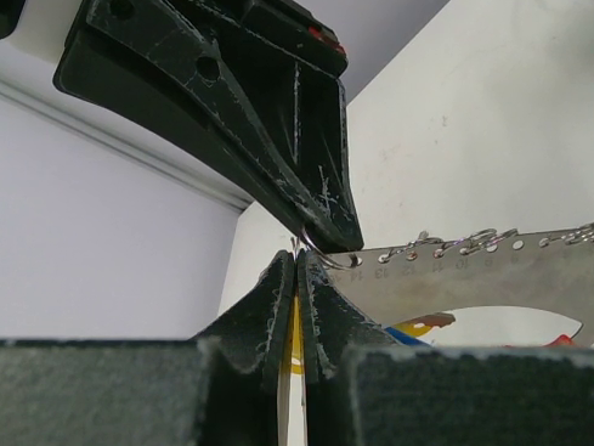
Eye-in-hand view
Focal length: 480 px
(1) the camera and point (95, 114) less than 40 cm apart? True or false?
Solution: False.
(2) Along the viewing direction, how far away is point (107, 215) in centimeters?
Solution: 84.8 cm.
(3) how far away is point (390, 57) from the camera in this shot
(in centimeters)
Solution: 72.2 cm.
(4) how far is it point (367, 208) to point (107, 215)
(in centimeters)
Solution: 51.1 cm.
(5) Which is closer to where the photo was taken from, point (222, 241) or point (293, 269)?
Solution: Point (293, 269).
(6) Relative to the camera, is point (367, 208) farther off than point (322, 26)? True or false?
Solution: True.
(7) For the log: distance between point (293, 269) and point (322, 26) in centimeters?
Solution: 12.2 cm.
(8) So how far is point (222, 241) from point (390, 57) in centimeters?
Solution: 47.4 cm.
